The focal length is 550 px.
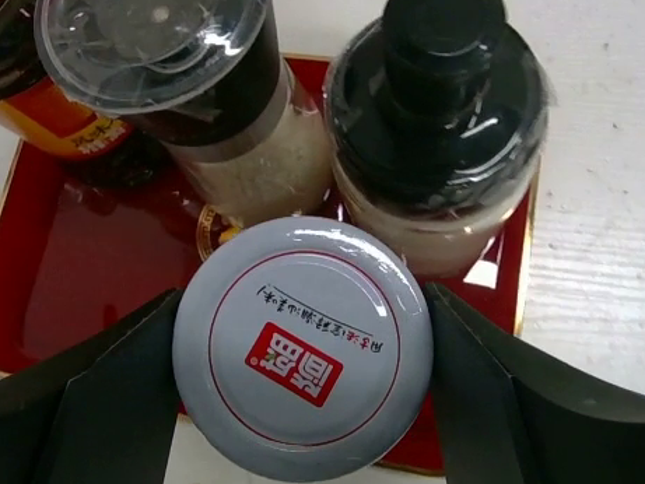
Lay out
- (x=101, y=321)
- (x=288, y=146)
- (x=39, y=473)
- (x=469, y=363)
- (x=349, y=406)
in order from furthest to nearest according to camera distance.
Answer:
(x=101, y=321), (x=288, y=146), (x=349, y=406), (x=469, y=363), (x=39, y=473)

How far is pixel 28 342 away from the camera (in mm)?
260

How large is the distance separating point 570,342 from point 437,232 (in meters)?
0.108

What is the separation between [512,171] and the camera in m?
0.137

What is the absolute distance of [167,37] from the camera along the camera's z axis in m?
0.128

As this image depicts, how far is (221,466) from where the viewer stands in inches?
9.32

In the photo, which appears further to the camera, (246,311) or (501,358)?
(246,311)

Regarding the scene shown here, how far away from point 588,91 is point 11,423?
0.259 m

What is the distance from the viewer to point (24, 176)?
26.2 centimetres

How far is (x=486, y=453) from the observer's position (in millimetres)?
90

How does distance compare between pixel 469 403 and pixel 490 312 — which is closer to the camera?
pixel 469 403

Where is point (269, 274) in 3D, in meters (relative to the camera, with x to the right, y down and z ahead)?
(-0.012, 0.008, 0.129)

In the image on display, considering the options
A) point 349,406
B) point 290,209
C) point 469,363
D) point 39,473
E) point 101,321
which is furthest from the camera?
point 101,321

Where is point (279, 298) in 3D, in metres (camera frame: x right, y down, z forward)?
(-0.010, 0.013, 0.128)

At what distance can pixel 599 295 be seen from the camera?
0.750 ft

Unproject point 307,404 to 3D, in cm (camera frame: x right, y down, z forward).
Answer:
(-0.3, 3.6, 12.2)

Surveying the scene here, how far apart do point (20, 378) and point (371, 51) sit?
0.343 feet

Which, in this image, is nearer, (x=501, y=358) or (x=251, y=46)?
(x=501, y=358)

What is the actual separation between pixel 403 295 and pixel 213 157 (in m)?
0.079

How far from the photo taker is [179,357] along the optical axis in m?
0.127

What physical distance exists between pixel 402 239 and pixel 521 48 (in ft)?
0.206

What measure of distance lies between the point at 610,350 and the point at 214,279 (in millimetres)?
174

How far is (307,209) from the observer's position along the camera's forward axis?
0.236 metres
